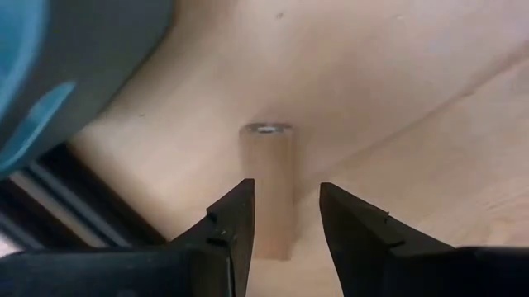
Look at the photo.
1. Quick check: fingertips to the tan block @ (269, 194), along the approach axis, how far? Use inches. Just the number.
0.9
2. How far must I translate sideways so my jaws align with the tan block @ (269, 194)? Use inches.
left by 0.4
